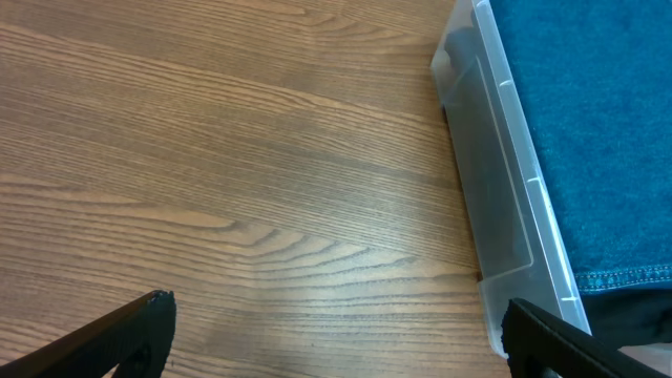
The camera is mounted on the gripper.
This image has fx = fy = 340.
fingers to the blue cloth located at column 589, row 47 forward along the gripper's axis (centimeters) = 25.2
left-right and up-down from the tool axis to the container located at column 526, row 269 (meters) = right: 0.143 / down: 0.094
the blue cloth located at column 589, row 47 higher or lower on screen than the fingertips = higher
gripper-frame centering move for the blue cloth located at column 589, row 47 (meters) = right: 0.223 / up: 0.054
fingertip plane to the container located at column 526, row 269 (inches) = 5.2
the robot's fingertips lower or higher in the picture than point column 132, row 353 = higher
